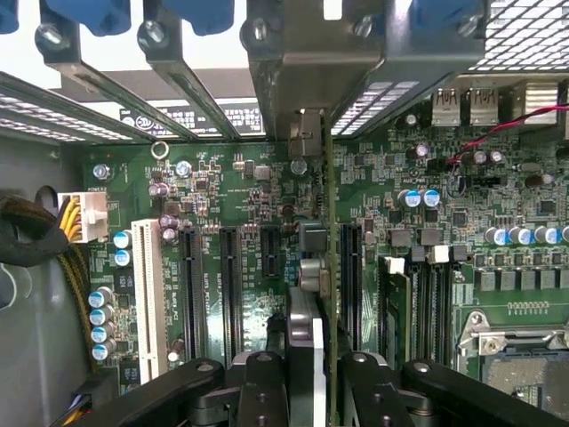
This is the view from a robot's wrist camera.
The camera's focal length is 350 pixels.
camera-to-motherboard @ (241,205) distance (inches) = 7.1
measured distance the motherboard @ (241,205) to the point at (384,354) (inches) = 4.2
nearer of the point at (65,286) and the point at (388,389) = point at (388,389)
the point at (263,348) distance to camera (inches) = 7.2
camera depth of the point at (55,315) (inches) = 6.5
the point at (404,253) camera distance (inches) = 7.1
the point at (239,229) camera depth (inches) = 7.1
